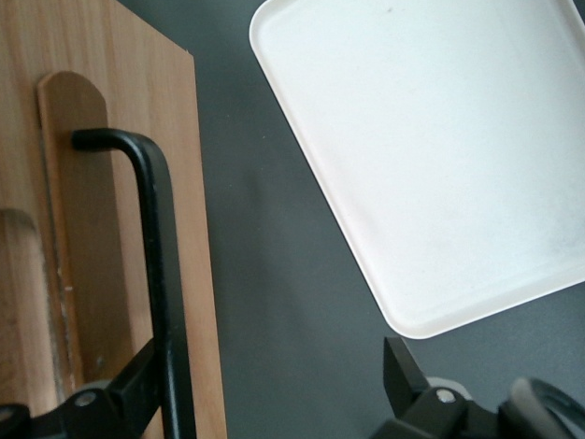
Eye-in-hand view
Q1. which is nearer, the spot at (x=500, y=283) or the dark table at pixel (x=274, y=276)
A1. the spot at (x=500, y=283)

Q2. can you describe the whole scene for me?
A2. a dark grey surface is seen from above, with a light wooden object on the left that has a curved black bar on it. a pale, shallow tray with rounded corners sits at the upper right. black gripper parts poke in along the bottom edge.

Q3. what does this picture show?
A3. it's a close view of a wooden object with a black bar handle next to a white tray on a dark grey surface, with parts of a black gripper at the bottom.

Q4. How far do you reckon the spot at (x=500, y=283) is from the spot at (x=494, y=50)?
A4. approximately 22.6 cm

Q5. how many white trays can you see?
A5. just one

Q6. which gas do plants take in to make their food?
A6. carbon dioxide

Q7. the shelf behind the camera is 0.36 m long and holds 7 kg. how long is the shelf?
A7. 0.36 m

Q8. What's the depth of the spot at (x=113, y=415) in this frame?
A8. approximately 9.1 cm

